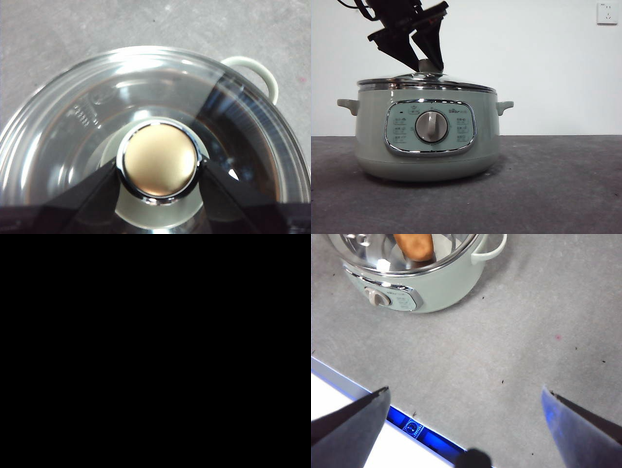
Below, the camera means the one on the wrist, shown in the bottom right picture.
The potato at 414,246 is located 28.4 centimeters from the end effector's fingertips.
